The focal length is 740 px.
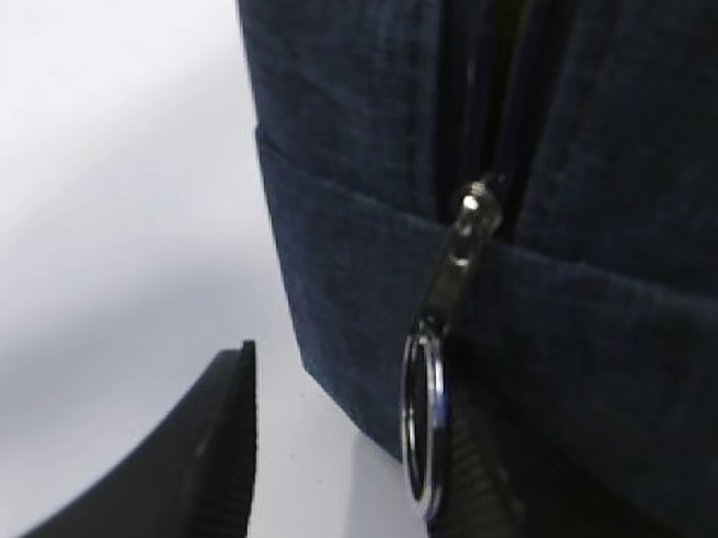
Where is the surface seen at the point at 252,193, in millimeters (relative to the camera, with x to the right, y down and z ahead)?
(-38, -27, 260)

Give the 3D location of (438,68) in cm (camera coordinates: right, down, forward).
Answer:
(0.9, -2.3, 8.6)

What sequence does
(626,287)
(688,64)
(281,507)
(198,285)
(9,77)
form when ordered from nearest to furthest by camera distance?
(688,64) → (626,287) → (281,507) → (198,285) → (9,77)

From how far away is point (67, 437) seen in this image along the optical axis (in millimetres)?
189

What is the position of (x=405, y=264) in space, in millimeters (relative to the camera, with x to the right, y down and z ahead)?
(7, -1, 111)

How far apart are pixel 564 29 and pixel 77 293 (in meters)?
0.191

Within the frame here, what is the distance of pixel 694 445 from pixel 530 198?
4.2 centimetres

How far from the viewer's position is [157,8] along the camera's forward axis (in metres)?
0.399

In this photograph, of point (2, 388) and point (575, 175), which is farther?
point (2, 388)

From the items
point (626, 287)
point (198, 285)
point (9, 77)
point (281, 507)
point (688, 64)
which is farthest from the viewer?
point (9, 77)

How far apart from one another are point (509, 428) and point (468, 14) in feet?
0.161

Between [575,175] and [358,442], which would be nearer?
[575,175]

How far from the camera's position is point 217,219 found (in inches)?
9.86

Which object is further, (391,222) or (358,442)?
(358,442)

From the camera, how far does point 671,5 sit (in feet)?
0.225

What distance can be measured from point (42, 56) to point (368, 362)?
30.9cm

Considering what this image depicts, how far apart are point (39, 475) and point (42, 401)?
0.024 meters

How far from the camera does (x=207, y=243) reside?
0.241 metres

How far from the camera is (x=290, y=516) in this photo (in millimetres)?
166

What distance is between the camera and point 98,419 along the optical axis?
192 mm

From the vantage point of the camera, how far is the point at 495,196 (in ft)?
0.308

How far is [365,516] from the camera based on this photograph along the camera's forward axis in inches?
6.46

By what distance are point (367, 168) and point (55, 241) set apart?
182 mm
